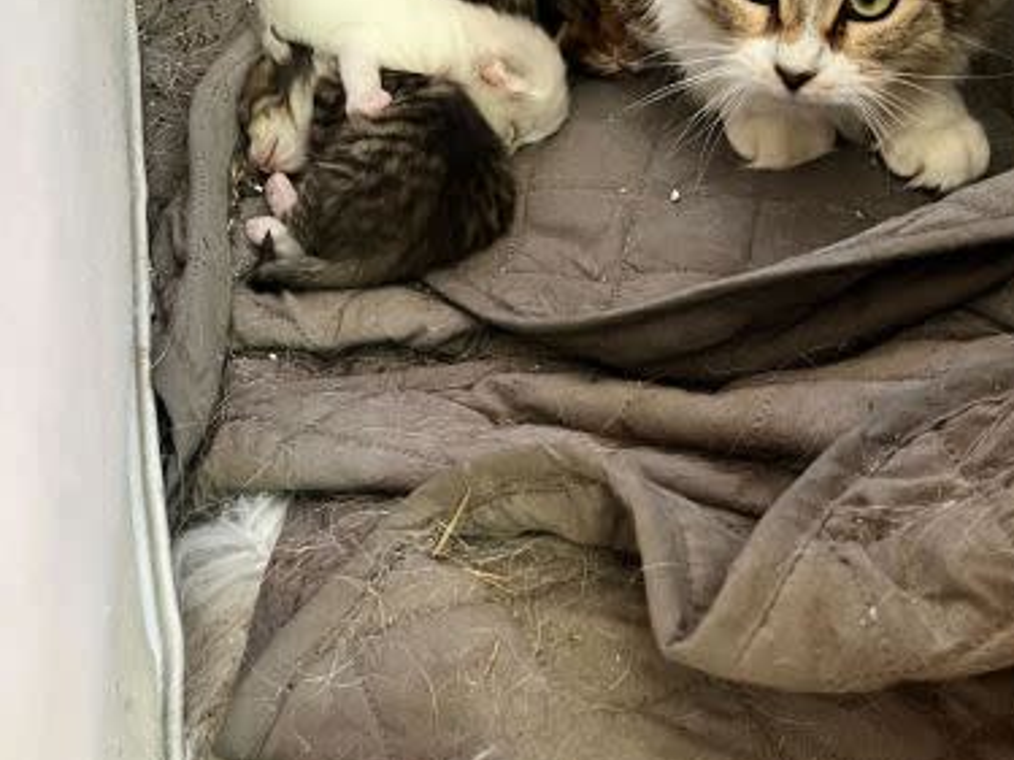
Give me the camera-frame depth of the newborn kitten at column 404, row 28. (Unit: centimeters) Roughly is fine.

98 centimeters

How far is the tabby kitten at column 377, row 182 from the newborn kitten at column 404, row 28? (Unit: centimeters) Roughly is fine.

8 centimeters

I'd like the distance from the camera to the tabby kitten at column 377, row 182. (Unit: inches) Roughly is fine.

37 inches

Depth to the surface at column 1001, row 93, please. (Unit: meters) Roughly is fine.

1.01 meters

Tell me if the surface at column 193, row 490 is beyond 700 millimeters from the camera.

yes

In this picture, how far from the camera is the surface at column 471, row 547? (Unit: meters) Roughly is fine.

0.83 meters

